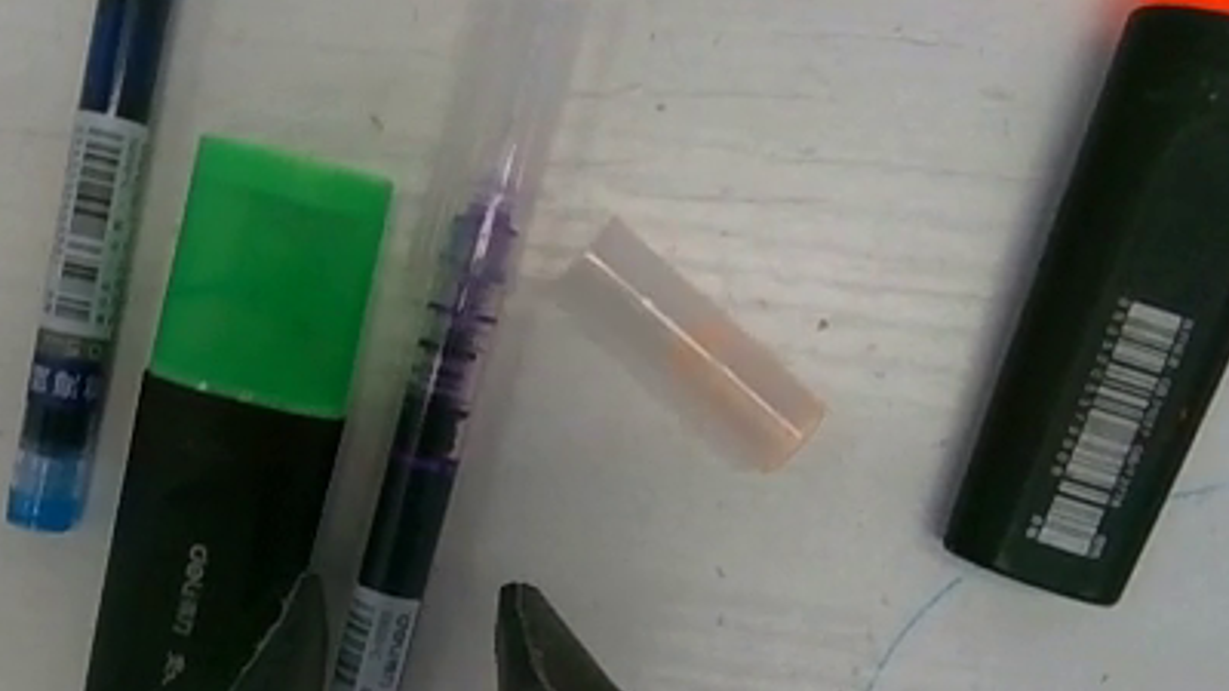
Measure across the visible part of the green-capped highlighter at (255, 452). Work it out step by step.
Physical size ~ 2.7 cm
Edges: (136, 426), (334, 470)
Size in the image = sqrt((334 - 136)**2 + (470 - 426)**2) = 203 px
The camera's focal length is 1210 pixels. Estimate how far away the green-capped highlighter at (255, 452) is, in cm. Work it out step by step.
Depth = focal length * physical size / size in the image = 1210 * 2.7 / 203 = 16.1 cm
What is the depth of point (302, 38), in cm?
16.6
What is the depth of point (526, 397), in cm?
16.8
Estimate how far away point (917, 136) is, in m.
0.162
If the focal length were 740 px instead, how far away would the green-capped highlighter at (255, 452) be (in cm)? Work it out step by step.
Depth = focal length * physical size / size in the image = 740 * 2.7 / 203 = 9.8 cm
